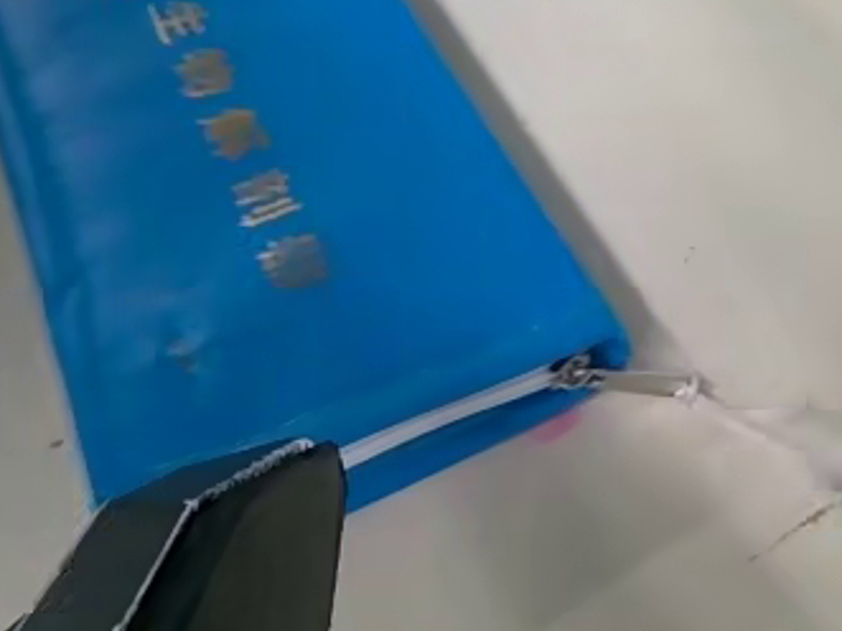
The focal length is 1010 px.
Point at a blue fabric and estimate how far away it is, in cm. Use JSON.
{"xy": [395, 281], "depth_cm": 16.8}
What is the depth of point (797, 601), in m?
0.158
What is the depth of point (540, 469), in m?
0.171
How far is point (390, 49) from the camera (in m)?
0.198
